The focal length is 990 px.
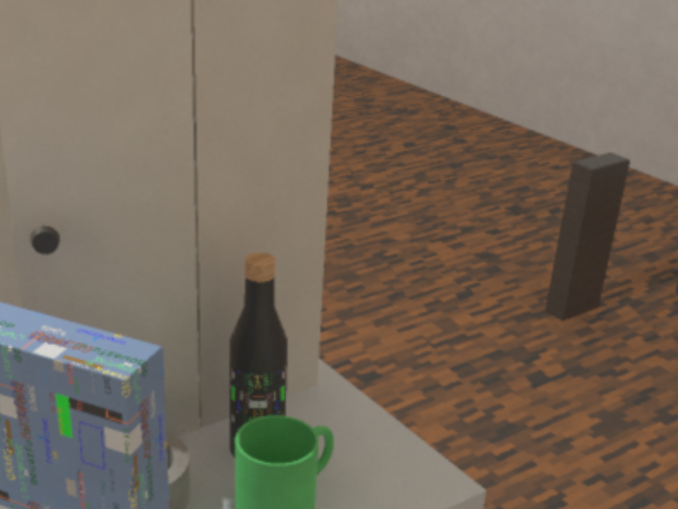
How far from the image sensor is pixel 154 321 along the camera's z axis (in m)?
1.015

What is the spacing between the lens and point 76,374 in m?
0.711

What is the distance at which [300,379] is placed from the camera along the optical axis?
45.97 inches

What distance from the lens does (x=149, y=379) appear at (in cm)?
72.9

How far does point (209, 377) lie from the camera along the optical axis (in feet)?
3.532

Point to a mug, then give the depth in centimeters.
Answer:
(285, 485), 92.1 centimeters

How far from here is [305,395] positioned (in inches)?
46.02

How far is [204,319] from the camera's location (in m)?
1.041
